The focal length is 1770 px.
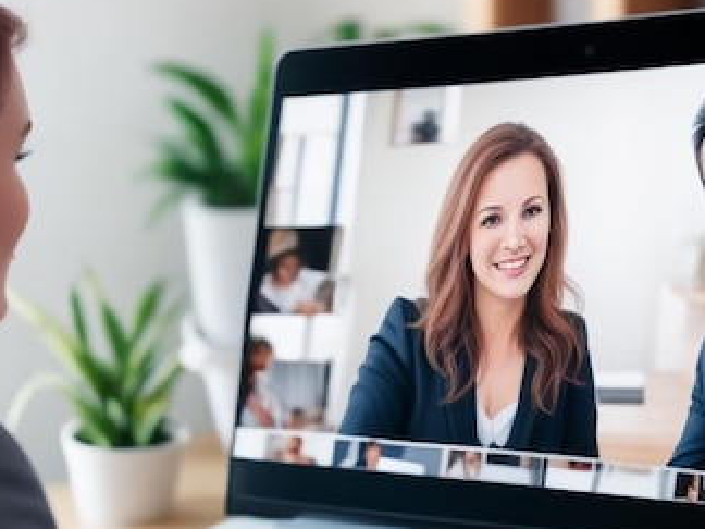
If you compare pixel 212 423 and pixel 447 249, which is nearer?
pixel 447 249

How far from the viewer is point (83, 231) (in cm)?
201

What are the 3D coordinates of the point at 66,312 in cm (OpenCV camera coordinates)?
(-32, 5, 200)

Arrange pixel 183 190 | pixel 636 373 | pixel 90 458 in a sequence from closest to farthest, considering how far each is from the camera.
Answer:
pixel 636 373
pixel 90 458
pixel 183 190

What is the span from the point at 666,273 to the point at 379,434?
253mm

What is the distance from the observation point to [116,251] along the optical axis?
2050mm

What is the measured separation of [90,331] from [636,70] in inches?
37.3

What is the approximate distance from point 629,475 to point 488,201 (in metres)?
0.22

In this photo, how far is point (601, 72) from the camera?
1222mm

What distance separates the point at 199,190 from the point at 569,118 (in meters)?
0.78

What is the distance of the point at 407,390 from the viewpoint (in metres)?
1.27

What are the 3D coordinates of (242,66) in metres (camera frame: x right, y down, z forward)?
(-0.13, -0.24, 2.16)

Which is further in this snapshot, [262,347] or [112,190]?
[112,190]

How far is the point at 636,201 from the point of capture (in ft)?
3.94

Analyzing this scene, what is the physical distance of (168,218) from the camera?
211cm

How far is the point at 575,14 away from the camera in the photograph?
2211 mm

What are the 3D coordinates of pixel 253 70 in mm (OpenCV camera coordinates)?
(-119, -233, 2165)

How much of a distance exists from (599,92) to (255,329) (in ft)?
1.09

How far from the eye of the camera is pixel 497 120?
1.25 m

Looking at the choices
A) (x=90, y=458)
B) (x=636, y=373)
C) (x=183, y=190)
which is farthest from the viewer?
(x=183, y=190)

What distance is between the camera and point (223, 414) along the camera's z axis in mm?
1793

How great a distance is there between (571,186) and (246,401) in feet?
1.06
